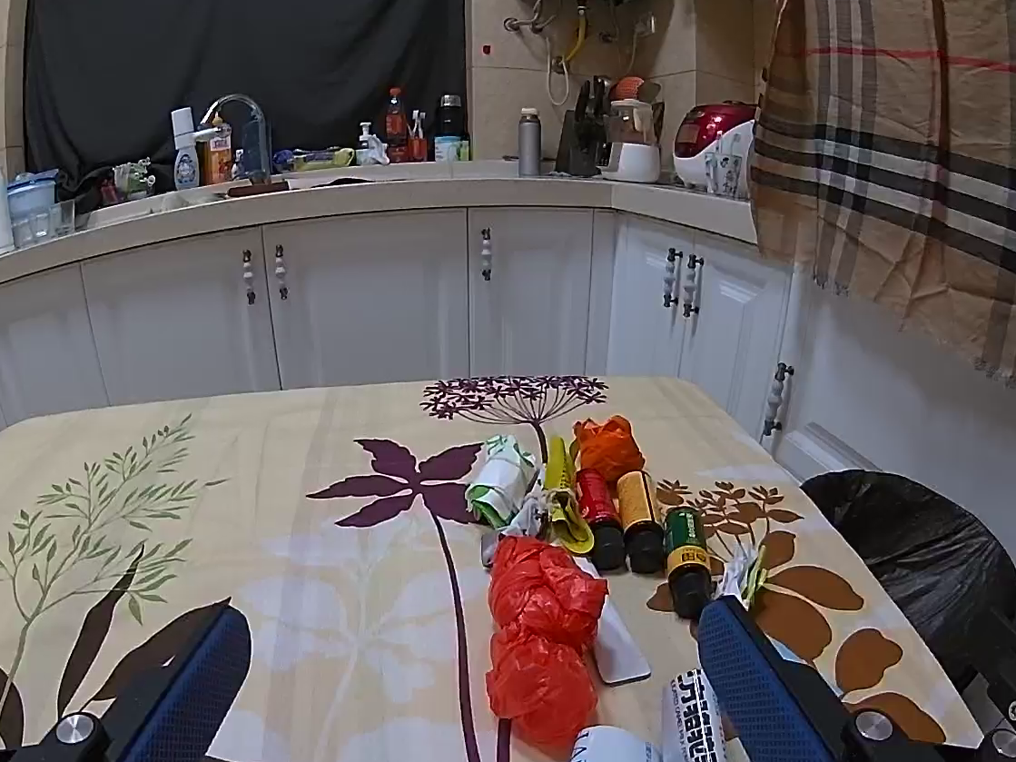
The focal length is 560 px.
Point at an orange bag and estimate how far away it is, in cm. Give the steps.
Pixel: (608, 449)
Endpoints: (605, 423), (615, 483)
Size in pixels = sqrt((615 - 605)^2 + (483 - 423)^2) = 61 px
Real size: about 4.0 cm
Depth = focal length * real size / size in pixels = 560 * 4.0 / 61 = 36.7 cm
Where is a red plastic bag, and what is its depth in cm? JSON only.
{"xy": [543, 592], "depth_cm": 23.0}
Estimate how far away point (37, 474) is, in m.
0.384
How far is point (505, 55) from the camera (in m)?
1.397
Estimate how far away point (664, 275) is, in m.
1.031
